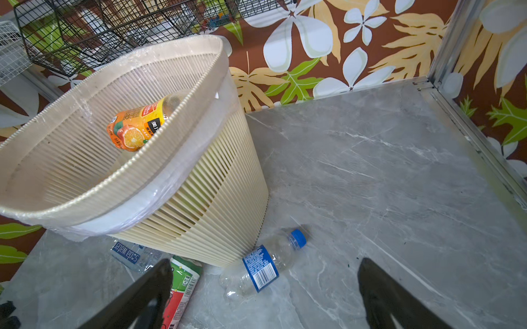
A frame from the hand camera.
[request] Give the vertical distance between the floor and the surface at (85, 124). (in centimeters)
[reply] Its height is 26.3 centimeters.
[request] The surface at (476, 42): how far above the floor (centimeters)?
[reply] Its height is 8.1 centimeters.
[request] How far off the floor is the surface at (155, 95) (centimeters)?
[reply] Its height is 23.5 centimeters.
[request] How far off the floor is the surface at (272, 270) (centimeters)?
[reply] Its height is 4.9 centimeters.
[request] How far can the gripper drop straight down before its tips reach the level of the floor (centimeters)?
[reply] The tips are 27.1 centimeters up.
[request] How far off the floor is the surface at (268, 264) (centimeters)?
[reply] Its height is 5.6 centimeters.
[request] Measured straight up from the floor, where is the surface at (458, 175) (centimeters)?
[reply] Its height is 0.0 centimeters.
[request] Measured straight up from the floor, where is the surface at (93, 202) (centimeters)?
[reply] Its height is 29.5 centimeters.
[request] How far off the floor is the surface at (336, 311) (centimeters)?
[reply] It's 0.0 centimeters up.
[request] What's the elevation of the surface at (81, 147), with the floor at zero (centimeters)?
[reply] Its height is 24.7 centimeters.
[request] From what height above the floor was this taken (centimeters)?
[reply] It's 37.2 centimeters up.
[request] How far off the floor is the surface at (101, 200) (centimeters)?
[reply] Its height is 29.3 centimeters.
